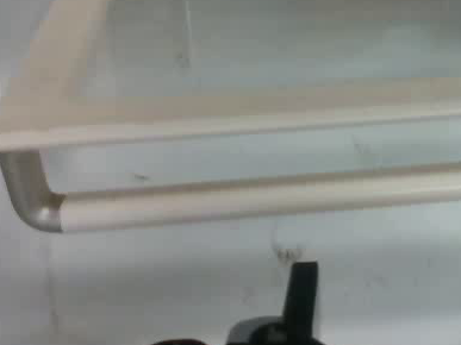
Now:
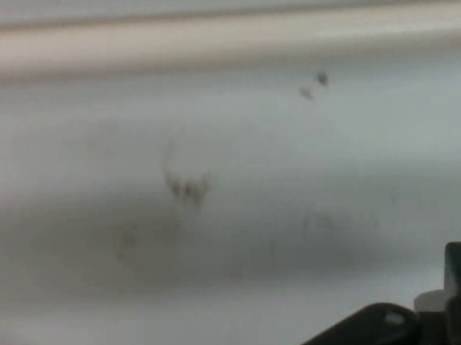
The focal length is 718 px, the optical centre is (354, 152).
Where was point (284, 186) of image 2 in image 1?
[352, 248]
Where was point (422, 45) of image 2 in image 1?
[443, 195]
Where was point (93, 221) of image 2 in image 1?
[228, 270]
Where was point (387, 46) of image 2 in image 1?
[422, 196]
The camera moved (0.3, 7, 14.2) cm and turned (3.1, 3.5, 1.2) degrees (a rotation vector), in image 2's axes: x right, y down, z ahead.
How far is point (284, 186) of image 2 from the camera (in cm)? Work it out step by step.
Same point in image 1: (352, 248)
Lens distortion: small
With the camera's turn undone = (352, 248) rotated by (-3.1, -3.5, -1.2) degrees = (310, 289)
Disparity in y = 289 - 186 = 103 px
Pixels from centre = 289 - 152 = 137 px
Depth = (focal length * move down - pixels from centre * move ahead) / disparity = (718 * 7 - 137 * 14.2) / 103 = (5026 - 1945.4) / 103 = 3080.6 / 103 = 29.9 cm
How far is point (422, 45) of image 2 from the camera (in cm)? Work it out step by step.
Same point in image 1: (443, 195)
Lens distortion: small
With the camera's turn undone = (443, 195) rotated by (-3.1, -3.5, -1.2) degrees = (400, 232)
Disparity in y = 232 - 45 = 187 px
Pixels from centre = 232 - 152 = 80 px
Depth = (focal length * move down - pixels from centre * move ahead) / disparity = (718 * 7 - 80 * 14.2) / 187 = (5026 - 1136) / 187 = 3890 / 187 = 20.8 cm
